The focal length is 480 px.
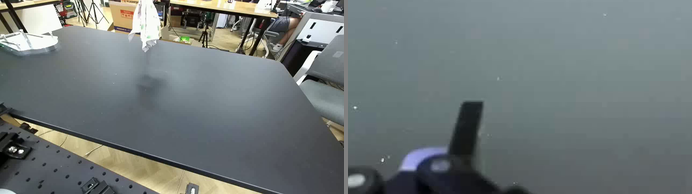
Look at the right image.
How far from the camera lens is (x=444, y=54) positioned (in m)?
0.490

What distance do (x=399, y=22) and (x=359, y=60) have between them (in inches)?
2.10

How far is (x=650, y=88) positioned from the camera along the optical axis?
55.0cm

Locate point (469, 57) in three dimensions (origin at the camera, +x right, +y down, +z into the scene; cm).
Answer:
(-5.3, -4.1, 49.6)

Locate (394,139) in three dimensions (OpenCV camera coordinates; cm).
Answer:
(-12.6, 4.2, 49.3)

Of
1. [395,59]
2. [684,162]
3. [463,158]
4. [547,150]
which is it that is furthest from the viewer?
[684,162]

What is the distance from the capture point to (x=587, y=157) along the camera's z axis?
545 mm

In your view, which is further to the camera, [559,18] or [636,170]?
[636,170]

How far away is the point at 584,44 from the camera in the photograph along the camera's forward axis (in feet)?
1.715

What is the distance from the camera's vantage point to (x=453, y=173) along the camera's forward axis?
0.115 meters

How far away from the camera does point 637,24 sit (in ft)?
1.749

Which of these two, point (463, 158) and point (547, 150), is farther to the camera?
point (547, 150)

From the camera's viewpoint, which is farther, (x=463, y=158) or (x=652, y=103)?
(x=652, y=103)

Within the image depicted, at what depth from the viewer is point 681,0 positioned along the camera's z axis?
540mm

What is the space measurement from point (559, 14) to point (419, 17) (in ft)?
0.482

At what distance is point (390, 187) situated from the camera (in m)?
0.117

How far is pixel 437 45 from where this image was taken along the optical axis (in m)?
0.486

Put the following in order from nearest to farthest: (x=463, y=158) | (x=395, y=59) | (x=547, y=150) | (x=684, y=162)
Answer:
(x=463, y=158) → (x=395, y=59) → (x=547, y=150) → (x=684, y=162)

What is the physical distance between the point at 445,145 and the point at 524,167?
0.295 ft

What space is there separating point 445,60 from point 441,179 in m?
0.388

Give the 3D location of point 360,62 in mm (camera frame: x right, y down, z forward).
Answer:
(-156, -34, 473)

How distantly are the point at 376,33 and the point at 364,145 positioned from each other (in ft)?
0.370
